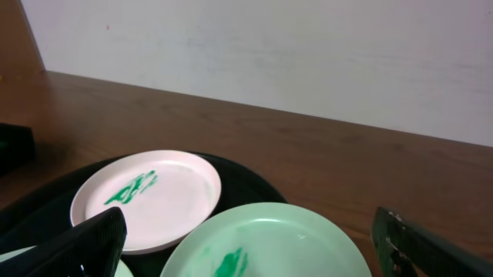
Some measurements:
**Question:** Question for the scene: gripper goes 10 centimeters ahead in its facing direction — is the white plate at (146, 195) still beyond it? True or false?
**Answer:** True

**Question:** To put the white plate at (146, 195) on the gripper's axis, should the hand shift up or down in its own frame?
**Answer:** Down

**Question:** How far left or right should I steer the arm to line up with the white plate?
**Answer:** Left by 14.0 centimeters

